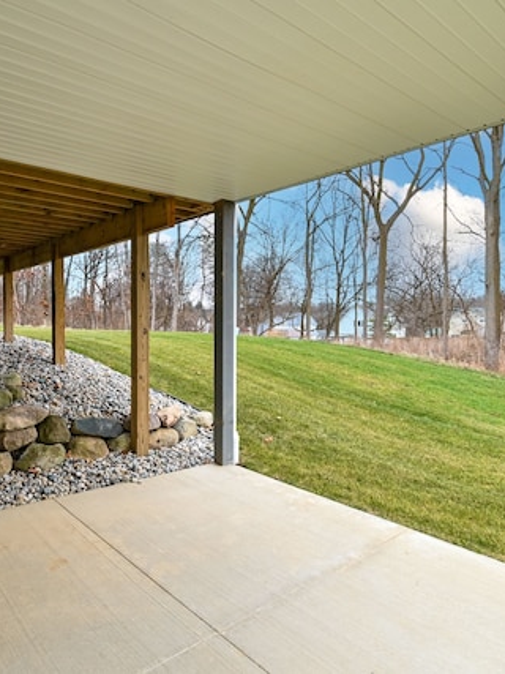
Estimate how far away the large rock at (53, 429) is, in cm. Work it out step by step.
Edge pixels: (37, 429), (69, 429)
Actual span: about 30.8 cm
Span in pixels = 69 - 37 = 32 px
Focal length: about 460 px
Distance from the camera = focal length * actual span / span in pixels = 460 * 30.8 / 32 = 442.8 cm
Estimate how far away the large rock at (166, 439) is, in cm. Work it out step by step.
Edge pixels: (149, 438), (179, 438)
Actual span: about 32.3 cm
Span in pixels = 179 - 149 = 30 px
Distance from the camera = focal length * actual span / span in pixels = 460 * 32.3 / 30 = 495.3 cm
